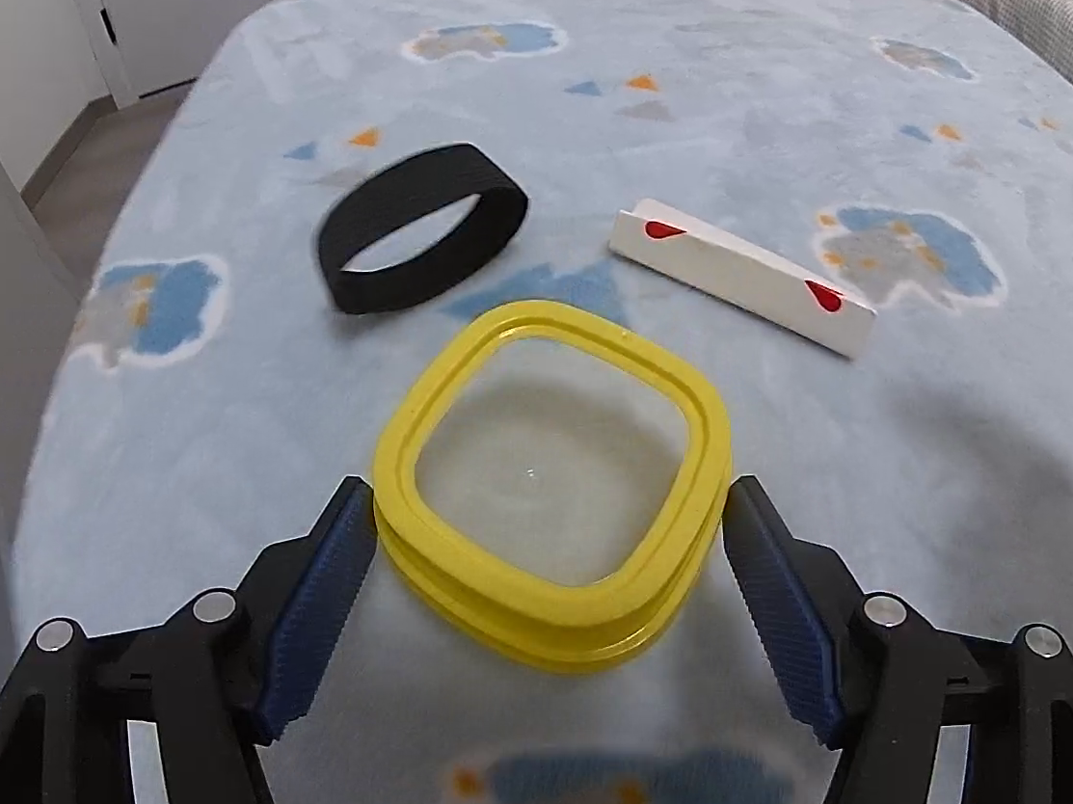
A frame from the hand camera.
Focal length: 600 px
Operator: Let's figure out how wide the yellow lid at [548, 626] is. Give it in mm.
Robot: ~67 millimeters
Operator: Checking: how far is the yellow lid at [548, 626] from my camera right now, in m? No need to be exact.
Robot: ~0.09 meters
